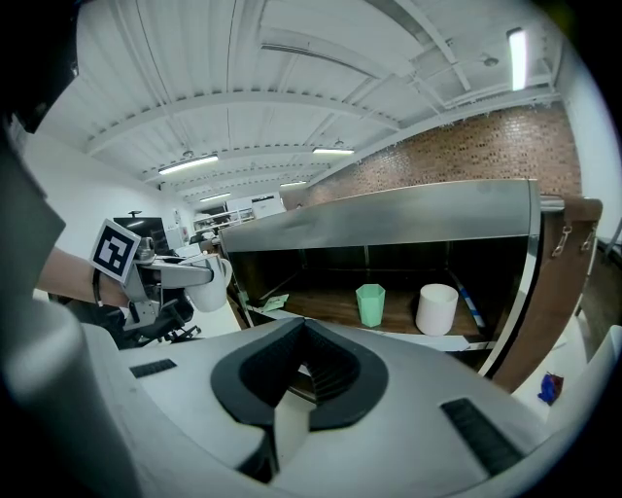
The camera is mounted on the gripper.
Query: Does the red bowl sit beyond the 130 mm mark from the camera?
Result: This photo doesn't show any red bowl.
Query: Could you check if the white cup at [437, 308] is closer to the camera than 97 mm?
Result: no
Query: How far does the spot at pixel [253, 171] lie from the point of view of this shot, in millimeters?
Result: 4110 mm
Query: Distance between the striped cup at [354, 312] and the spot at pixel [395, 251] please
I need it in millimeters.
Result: I can't spot any striped cup.
